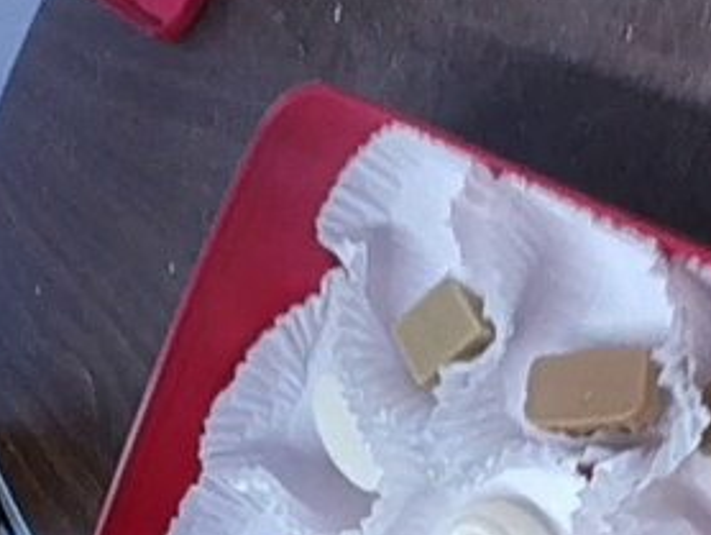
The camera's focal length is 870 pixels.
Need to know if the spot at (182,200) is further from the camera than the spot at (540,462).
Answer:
Yes.
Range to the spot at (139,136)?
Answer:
420 mm.
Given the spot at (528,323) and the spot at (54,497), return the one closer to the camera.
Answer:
The spot at (528,323).
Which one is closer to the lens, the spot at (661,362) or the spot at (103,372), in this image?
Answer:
The spot at (661,362).
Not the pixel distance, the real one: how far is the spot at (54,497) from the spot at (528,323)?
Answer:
288 mm.
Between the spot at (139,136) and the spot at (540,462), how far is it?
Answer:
287 mm.
